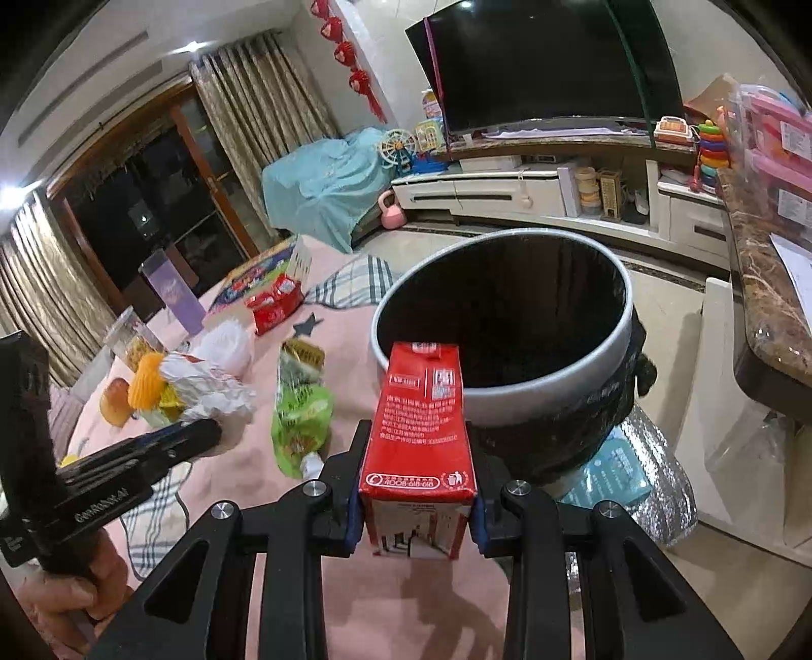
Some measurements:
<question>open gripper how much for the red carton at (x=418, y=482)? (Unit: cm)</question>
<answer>3.2</answer>
